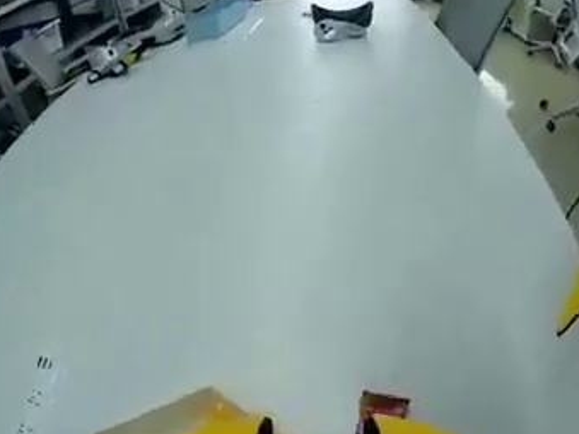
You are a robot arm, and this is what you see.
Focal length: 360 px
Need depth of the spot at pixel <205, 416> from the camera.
23.4cm

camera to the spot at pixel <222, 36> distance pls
102.1cm

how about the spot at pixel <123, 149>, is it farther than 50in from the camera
no

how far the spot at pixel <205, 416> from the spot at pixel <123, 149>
49.4cm

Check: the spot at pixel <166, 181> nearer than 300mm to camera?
no

